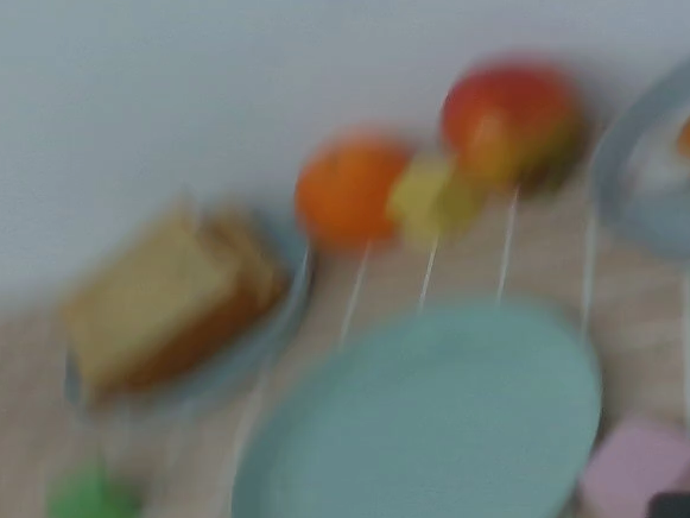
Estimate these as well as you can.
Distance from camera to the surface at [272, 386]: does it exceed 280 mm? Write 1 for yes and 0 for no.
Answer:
1
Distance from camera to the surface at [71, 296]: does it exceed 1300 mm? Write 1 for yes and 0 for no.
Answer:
0
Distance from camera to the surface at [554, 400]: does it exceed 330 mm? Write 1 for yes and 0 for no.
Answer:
1
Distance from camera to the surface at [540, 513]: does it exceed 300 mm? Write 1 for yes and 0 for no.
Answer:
1
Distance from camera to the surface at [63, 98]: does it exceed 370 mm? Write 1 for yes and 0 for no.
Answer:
1
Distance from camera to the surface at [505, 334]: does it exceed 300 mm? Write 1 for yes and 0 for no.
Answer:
1
